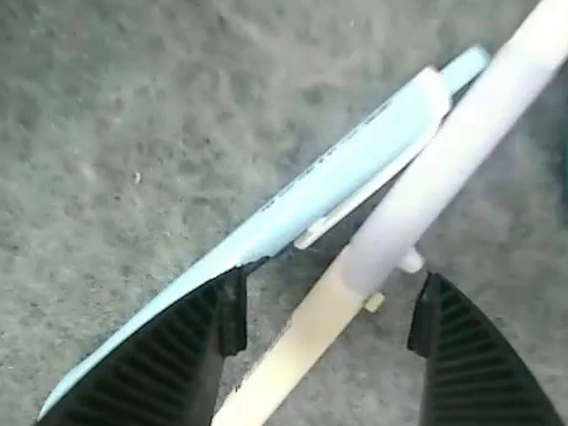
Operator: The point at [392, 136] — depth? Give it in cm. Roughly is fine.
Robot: 12
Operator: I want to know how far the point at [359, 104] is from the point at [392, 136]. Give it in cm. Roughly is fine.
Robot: 1
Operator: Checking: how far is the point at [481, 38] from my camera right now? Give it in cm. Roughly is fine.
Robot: 12
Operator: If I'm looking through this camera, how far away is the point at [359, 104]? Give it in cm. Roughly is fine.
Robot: 12
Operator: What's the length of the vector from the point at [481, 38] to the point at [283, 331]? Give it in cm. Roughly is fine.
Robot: 8
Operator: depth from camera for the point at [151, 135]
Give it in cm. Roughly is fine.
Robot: 13
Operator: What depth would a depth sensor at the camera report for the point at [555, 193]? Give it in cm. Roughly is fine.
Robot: 13
